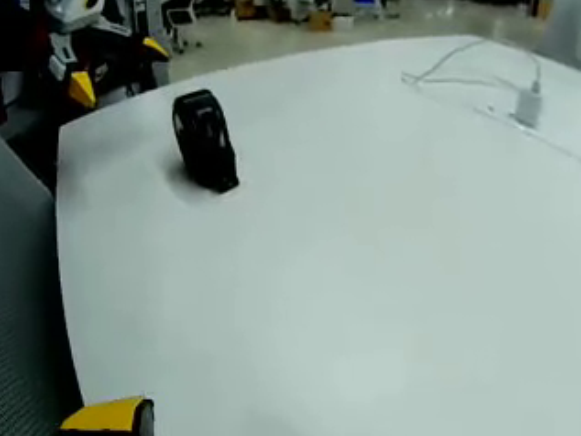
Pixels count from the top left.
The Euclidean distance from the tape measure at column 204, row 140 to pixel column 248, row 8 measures 4.697 m.
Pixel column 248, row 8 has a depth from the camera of 4.316 m.
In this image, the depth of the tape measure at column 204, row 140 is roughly 0.373 m.
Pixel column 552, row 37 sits 0.903 m from the camera.
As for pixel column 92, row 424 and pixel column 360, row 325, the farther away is pixel column 360, row 325.
